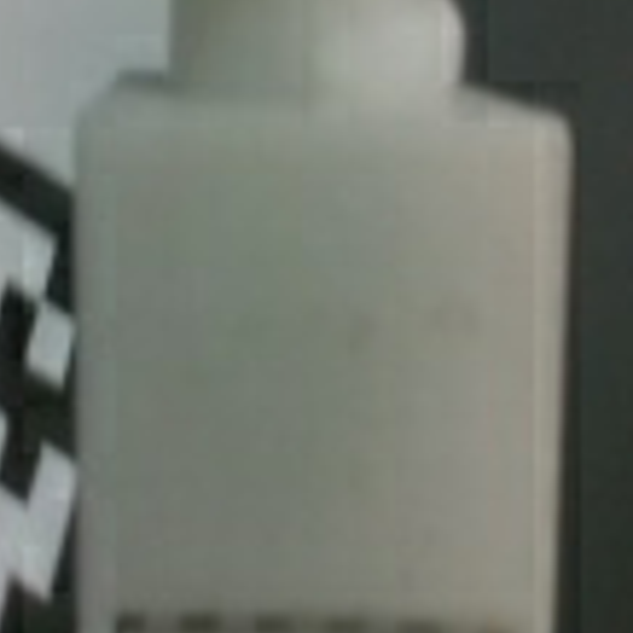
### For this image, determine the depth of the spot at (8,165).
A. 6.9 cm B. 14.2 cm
B

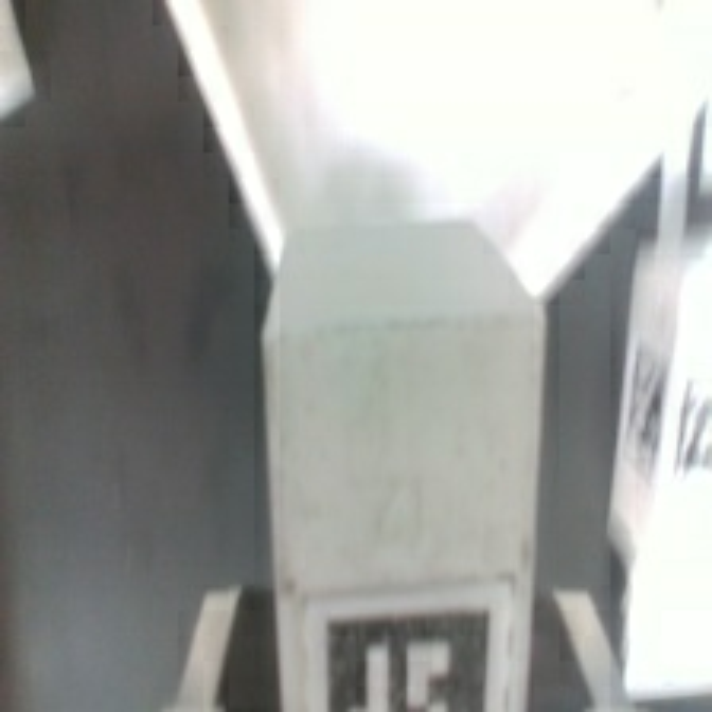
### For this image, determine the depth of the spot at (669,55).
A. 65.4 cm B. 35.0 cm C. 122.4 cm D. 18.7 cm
D

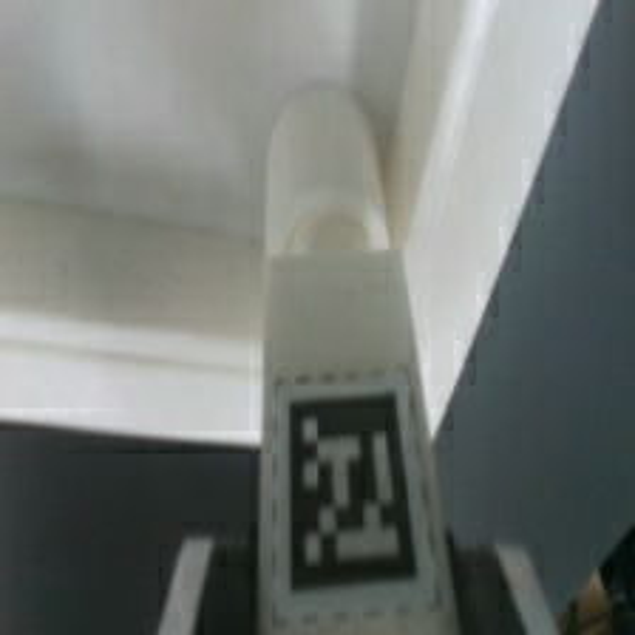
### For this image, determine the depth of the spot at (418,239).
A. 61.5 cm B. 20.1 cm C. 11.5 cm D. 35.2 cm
C

